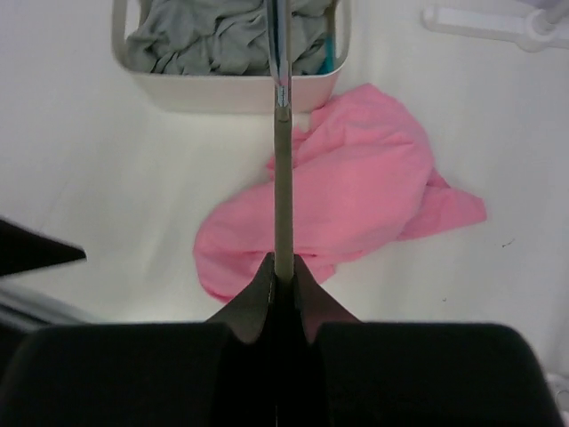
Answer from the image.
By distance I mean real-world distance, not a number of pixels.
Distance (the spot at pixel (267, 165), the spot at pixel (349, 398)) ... 49.3 centimetres.
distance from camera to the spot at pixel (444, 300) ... 49.0 centimetres.
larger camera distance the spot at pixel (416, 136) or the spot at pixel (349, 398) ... The spot at pixel (416, 136).
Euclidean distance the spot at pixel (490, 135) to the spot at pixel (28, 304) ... 71.8 centimetres.
